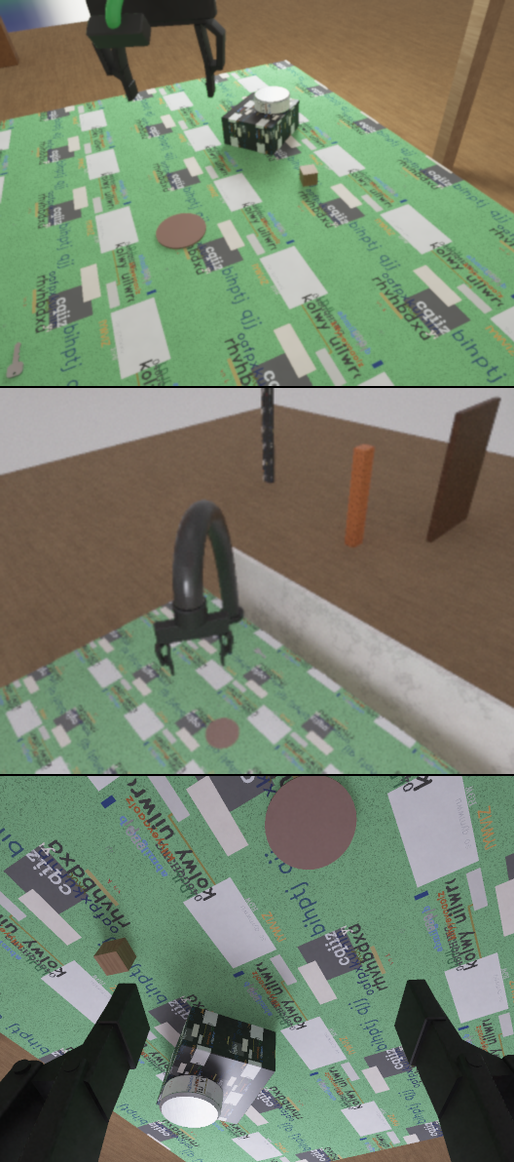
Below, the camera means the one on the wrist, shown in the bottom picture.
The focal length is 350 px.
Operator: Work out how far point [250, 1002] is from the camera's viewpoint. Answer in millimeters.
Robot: 508 mm
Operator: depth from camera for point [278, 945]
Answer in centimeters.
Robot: 44.6 cm
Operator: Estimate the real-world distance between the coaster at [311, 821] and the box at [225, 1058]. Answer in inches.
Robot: 12.0 in
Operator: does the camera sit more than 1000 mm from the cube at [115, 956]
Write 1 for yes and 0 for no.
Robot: 0
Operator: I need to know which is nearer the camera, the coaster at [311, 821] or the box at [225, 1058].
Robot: The coaster
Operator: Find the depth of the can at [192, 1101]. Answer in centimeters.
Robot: 47.4 cm
